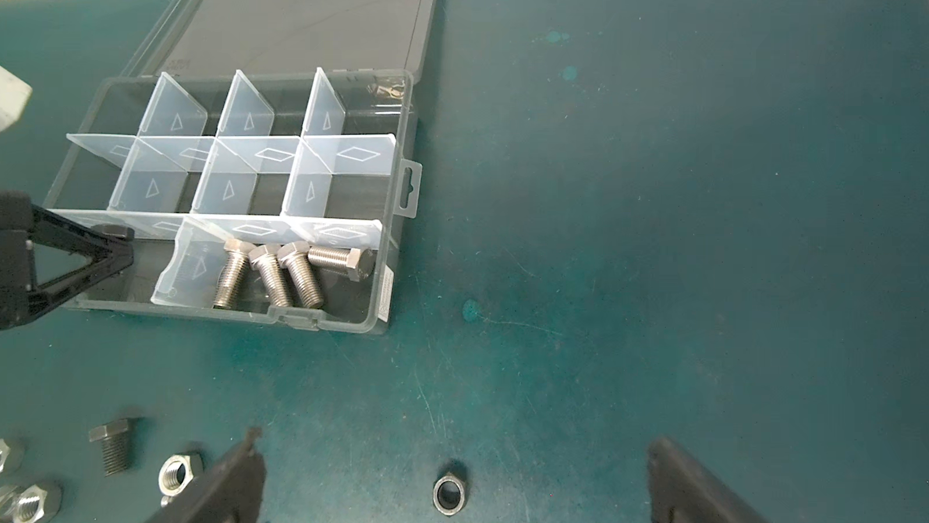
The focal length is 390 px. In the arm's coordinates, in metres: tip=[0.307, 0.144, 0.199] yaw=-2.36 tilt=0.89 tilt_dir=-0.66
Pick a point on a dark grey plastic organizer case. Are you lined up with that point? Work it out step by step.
Dark grey plastic organizer case: pixel (398, 143)
Going straight down, the gripper lands at: (494, 434)
Offset right in the picture ≈ -0.059 m
Offset up in the picture ≈ 0.191 m
Picture right, in the arm's axes = (cos(yaw), sin(yaw)) = (cos(-2.36), sin(-2.36)) = (-0.710, -0.704)
Picture up, in the arm's axes = (-sin(yaw), cos(yaw)) = (0.704, -0.710)
Move = offset right · picture right + offset up · picture up = -0.059 · (-0.710, -0.704) + 0.191 · (0.704, -0.710) = (0.176, -0.094) m
New position = tip + move = (0.307, 0.144) + (0.176, -0.094) = (0.483, 0.050) m
Length of the move = √(0.176² + (-0.094)²) = 0.200 m
Lined up (within 0.02 m)? 0.200 ≥ 0.02, so no
